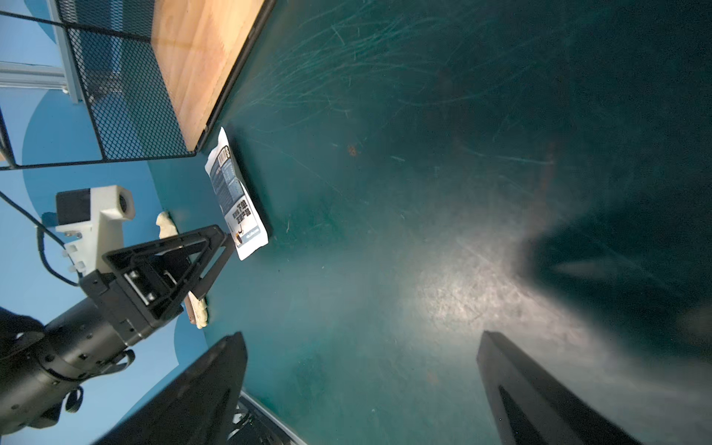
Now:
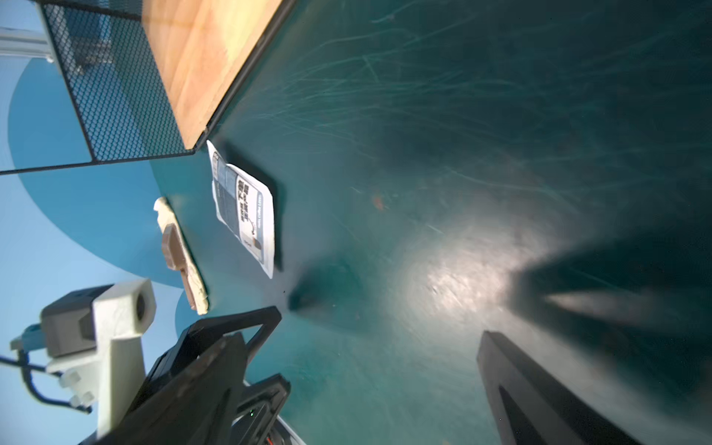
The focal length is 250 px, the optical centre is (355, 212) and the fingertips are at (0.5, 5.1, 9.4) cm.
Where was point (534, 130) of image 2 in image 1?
[456, 50]
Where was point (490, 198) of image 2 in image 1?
[435, 116]
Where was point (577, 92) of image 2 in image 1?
[479, 12]
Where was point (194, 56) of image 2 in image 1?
[196, 59]
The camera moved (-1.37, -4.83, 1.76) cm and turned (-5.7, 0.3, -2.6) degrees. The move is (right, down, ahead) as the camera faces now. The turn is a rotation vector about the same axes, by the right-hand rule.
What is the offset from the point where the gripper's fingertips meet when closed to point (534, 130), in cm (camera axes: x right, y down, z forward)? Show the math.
Match in image 1: (456, 50)
Lens distortion: small, but non-square pixels can throw off triangulation
Estimated depth ~ 8.5 cm
Right of the camera ~ 6.1 cm
Down from the camera ~ -2.6 cm
From the fingertips = (right, down, depth) - fingertips = (6.1, -2.6, 8.5) - (0.5, 5.1, 9.4) = (5.6, -7.7, -0.9) cm
Would the fingertips close on that exact spot? no
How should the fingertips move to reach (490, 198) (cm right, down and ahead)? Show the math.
Match in image 1: (435, 116)
Lens distortion: small
Without the rotation = (435, 116) rotated by (5.7, -0.3, 2.6) degrees = (442, 90)
Shift in y = 90 - 198 = -108 px
Pixels from centre = 90 - 212 = -122 px
Depth = (focal length * move down - pixels from centre * move ahead) / shift = (250 * (-4.83) - (-122) * 1.76) / (-108) = (-1207.5 - (-214.72)) / (-108) = -992.78 / (-108) = 9.2 cm
Right of the camera = (x - centre x) * depth / focal length = (490 - 355) * 9.2 / 250 = 5.0 cm
Down from the camera = (y - centre y) * depth / focal length = (198 - 212) * 9.2 / 250 = -0.5 cm
From the fingertips = (right, down, depth) - fingertips = (5.0, -0.5, 9.2) - (0.5, 5.1, 9.4) = (4.5, -5.6, -0.2) cm
Would the fingertips close on that exact spot? no
